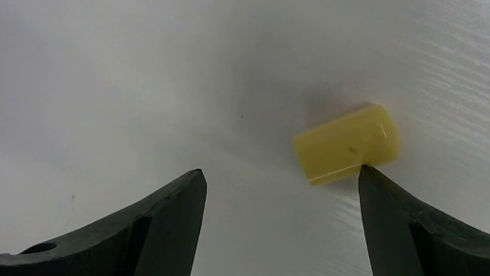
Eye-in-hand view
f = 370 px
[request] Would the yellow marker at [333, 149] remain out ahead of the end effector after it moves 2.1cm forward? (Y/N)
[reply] N
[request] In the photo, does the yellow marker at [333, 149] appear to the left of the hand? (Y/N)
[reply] N
